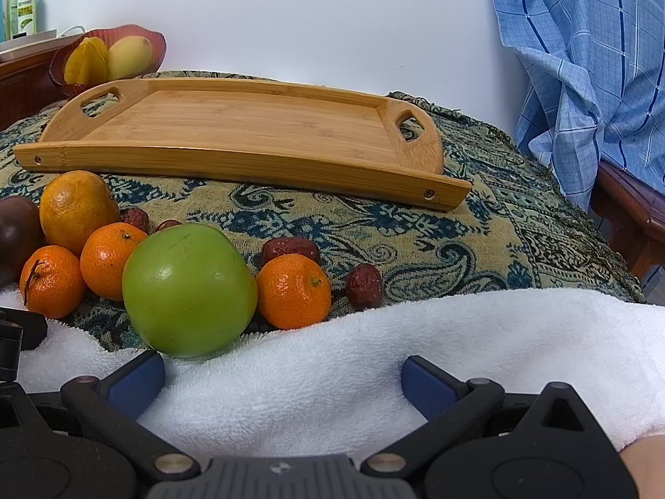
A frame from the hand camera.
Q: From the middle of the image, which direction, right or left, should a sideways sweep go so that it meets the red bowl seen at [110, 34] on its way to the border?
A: left
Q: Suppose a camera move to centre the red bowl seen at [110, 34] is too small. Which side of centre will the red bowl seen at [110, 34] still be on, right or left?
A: left
